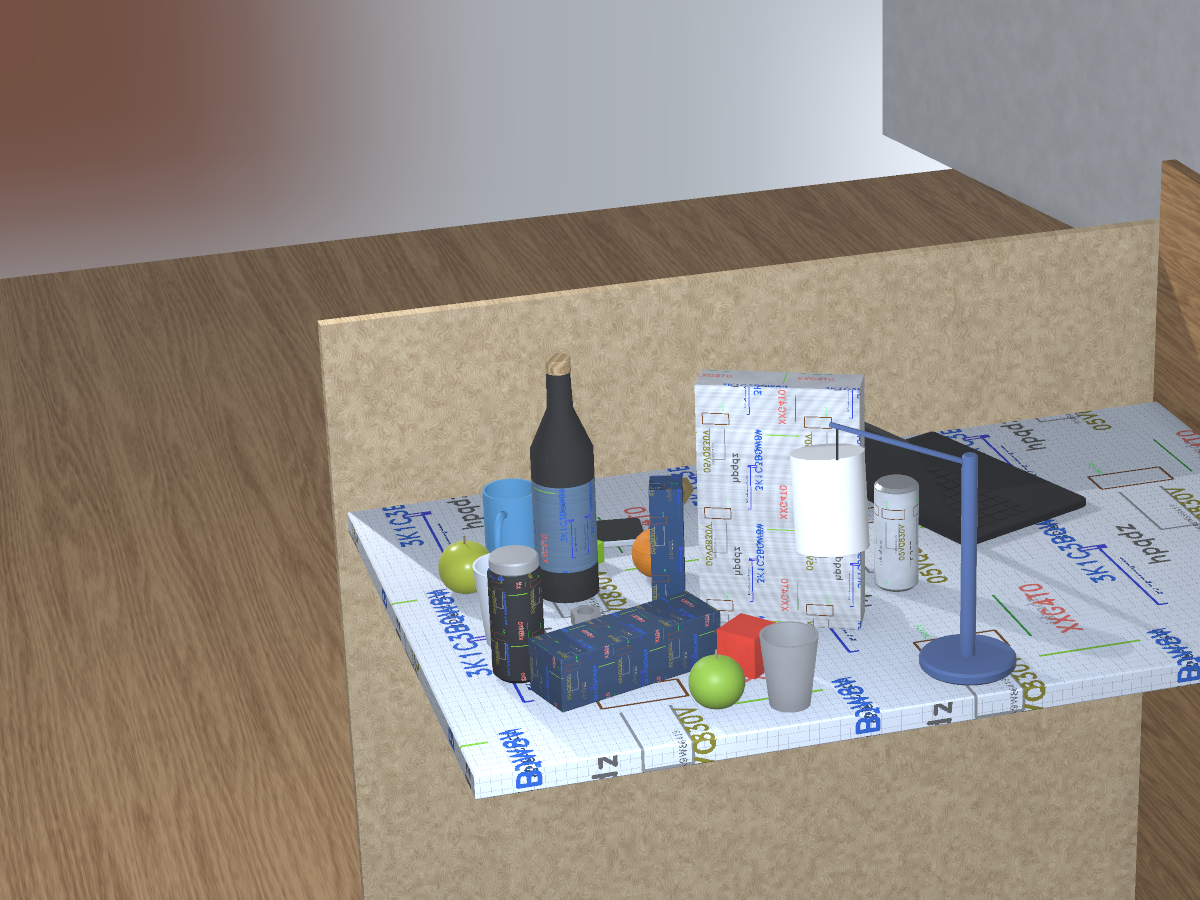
> Of the two, the can near [896, 533] and the spot at pixel [1004, 230], which one is farther back?
The spot at pixel [1004, 230]
> I'm wondering how far the box near [666, 535] is from the can near [896, 533]. (Unit: feet)
Approximately 1.0 feet
> Find the depth of the spot at pixel [115, 440]. (Unit: feet)
Approximately 21.8 feet
> Is the spot at pixel [778, 453] less than 6 feet out from the lens?
Nope
> What is the direct line distance between the cup near [789, 664] and the spot at pixel [1024, 527]? (Unit: feet)
Approximately 1.9 feet
> What's the as-the-crow-flies distance from the spot at pixel [616, 599] to the spot at pixel [778, 453]? (Unit: feet)
Approximately 1.0 feet
